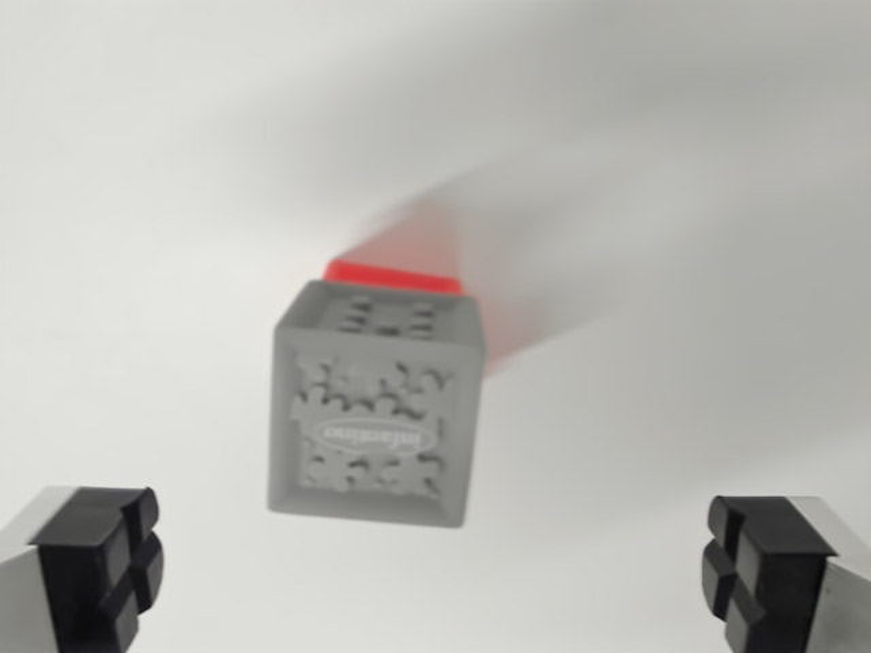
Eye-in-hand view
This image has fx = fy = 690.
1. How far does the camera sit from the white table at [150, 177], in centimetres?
27.1 centimetres
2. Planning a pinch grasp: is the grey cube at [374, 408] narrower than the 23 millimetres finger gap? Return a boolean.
False
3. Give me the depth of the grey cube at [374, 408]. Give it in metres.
0.185 metres
